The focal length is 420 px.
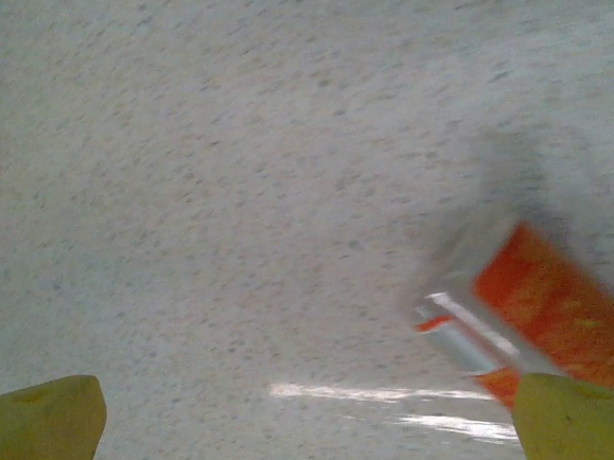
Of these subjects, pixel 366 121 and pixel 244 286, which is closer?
pixel 366 121

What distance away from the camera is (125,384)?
12.25 inches

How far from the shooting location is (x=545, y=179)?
180 mm

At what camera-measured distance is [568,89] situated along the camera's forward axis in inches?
6.76

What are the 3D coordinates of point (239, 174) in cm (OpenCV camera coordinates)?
(-3.9, -3.2, 24.1)

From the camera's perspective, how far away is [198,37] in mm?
238

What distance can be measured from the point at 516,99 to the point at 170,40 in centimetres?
19.2

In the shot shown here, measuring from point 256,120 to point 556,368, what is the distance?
0.18 m

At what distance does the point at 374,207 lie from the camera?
0.21 meters

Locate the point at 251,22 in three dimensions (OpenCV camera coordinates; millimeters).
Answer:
(-30, -111, 224)

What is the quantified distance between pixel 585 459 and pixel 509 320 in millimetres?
69

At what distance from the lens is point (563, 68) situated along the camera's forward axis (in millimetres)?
171

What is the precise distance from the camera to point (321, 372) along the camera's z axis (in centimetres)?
23.9

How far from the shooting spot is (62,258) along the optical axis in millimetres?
319

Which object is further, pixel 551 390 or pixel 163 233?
pixel 163 233

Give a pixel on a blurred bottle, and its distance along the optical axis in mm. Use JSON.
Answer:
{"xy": [544, 322], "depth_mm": 135}

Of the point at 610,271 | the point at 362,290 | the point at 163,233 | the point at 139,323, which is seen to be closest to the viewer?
the point at 610,271

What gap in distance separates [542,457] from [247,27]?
226 millimetres
